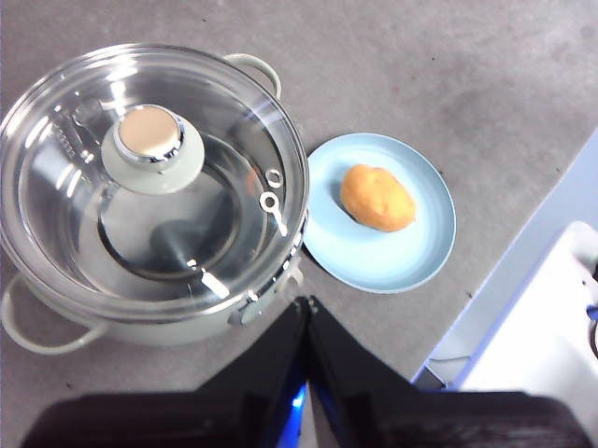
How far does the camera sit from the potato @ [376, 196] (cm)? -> ~46.3 cm
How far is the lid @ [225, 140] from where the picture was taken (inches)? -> ~17.5 in
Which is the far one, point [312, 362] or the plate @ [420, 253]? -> the plate @ [420, 253]
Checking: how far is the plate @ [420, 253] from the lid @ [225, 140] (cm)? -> ~25.9 cm
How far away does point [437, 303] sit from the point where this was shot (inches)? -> ~19.5 in
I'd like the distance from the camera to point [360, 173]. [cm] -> ~47.3 cm
